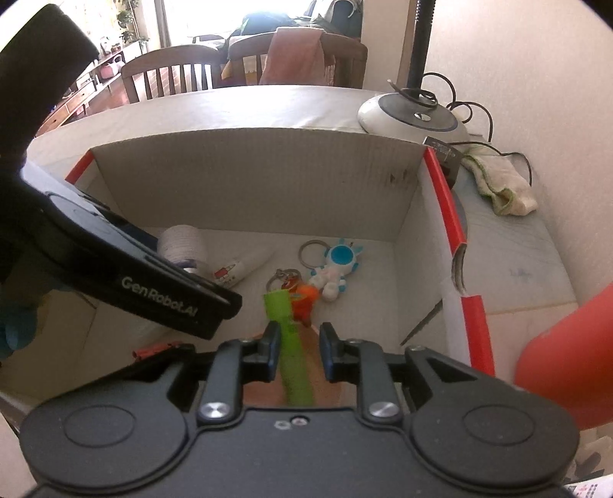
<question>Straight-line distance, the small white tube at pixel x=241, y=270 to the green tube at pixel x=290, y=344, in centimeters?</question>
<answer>9.6</answer>
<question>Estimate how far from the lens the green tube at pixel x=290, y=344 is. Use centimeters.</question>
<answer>14.5</answer>
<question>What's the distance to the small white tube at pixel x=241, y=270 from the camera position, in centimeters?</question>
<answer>22.3</answer>
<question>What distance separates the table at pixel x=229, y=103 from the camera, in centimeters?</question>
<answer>42.8</answer>
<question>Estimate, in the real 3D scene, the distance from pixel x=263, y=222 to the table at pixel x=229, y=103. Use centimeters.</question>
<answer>31.2</answer>
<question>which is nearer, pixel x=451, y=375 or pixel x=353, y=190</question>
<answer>pixel x=451, y=375</answer>
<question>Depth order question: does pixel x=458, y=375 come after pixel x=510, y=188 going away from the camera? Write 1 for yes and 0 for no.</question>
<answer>0</answer>
